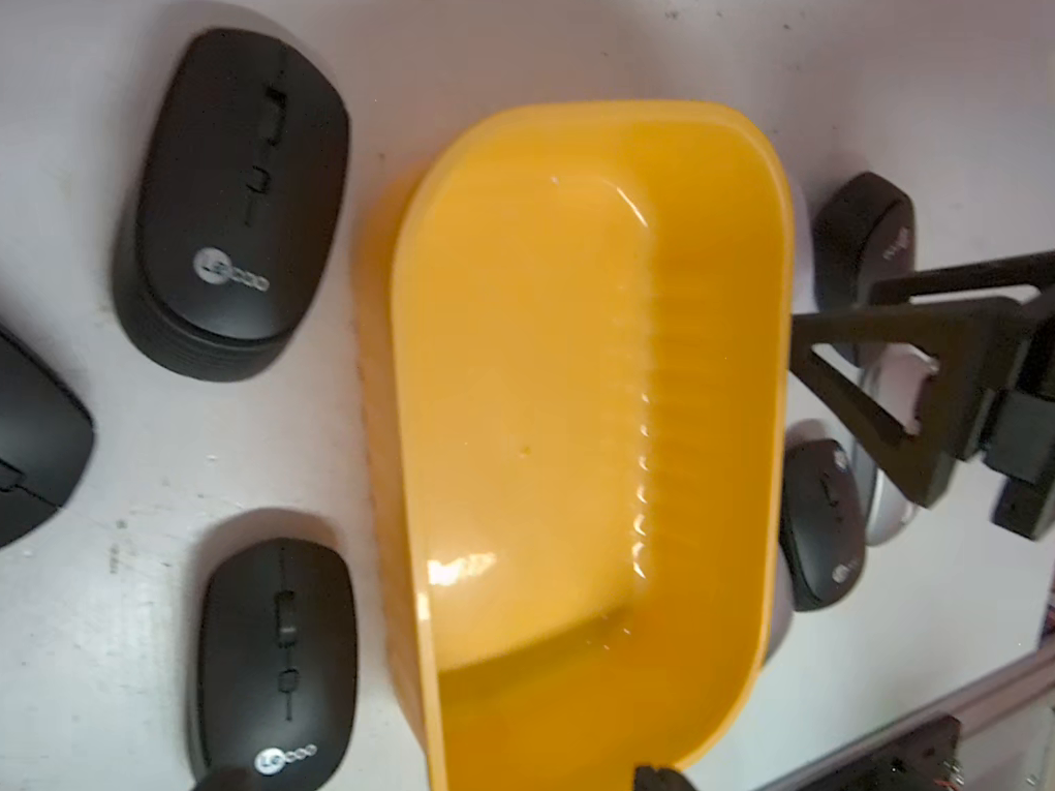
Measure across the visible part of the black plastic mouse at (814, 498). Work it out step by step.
Real span ≈ 8.5 cm
Edges: (803, 443), (836, 601)
Apparent span = √((836 - 803)² + (601 - 443)²) = 161 px
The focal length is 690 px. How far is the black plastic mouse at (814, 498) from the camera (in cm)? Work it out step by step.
Distance from the camera = focal length × real span / apparent span = 690 × 8.5 / 161 = 36.4 cm
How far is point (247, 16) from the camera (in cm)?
21.6
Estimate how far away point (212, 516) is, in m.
0.243
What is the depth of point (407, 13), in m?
0.238
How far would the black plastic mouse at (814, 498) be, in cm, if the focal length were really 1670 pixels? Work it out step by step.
Distance from the camera = focal length × real span / apparent span = 1670 × 8.5 / 161 = 88.2 cm
